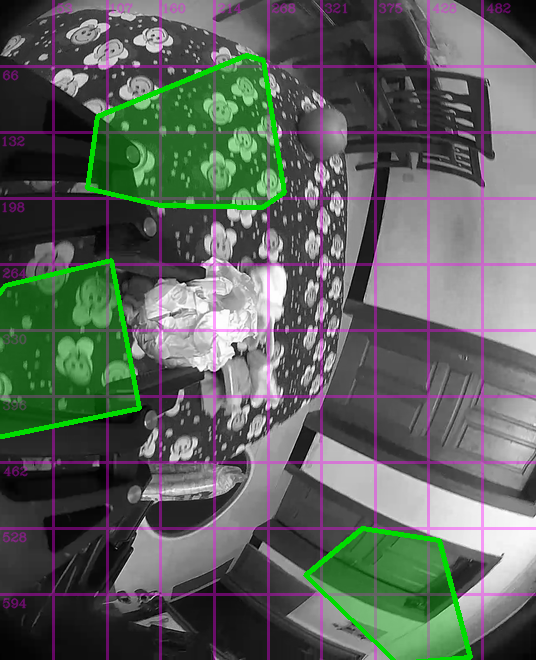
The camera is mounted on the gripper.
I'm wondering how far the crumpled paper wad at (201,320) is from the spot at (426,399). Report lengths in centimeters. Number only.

184.9

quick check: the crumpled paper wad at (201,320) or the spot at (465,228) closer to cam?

crumpled paper wad at (201,320)

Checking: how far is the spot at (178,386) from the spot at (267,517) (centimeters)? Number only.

260.2

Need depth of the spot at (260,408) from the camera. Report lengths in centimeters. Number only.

35.1

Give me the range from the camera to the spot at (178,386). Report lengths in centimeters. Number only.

9.5

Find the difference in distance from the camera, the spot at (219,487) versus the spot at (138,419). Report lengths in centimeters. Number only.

6.2

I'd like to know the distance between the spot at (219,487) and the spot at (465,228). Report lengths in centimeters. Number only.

193.2

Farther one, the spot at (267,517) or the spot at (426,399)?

spot at (267,517)

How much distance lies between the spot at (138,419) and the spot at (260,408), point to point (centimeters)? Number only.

29.9

